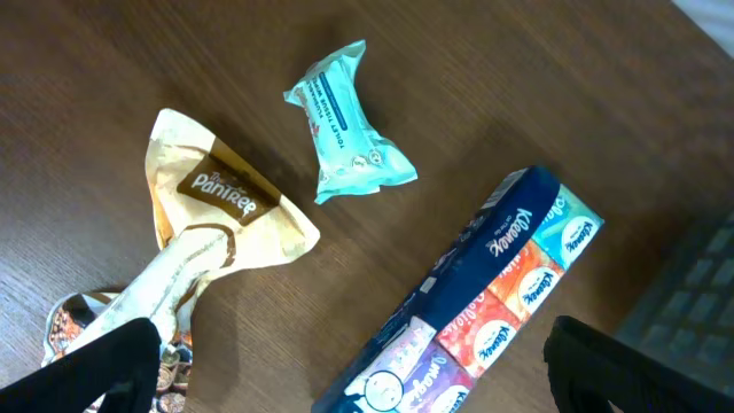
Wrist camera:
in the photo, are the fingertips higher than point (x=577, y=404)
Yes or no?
Yes.

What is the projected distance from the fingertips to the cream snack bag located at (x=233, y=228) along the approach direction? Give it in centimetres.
16.5 cm.

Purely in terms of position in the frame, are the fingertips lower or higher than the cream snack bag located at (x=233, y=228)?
Lower.

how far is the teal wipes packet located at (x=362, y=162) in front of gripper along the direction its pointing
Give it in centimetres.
19.9 cm.

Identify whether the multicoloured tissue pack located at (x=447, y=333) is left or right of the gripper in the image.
Right.

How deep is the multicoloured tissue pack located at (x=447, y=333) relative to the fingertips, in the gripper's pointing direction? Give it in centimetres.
13.0 cm.

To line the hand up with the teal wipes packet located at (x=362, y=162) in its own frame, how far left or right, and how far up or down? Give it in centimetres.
Left 0.3 cm, down 2.2 cm.

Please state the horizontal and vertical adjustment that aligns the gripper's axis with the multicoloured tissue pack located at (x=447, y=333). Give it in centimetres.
Right 5.8 cm, down 12.7 cm.

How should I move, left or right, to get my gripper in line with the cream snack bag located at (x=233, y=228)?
Left.

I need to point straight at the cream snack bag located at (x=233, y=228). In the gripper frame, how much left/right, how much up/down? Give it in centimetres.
Left 9.7 cm, down 6.1 cm.

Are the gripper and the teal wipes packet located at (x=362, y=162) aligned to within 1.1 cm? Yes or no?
No.

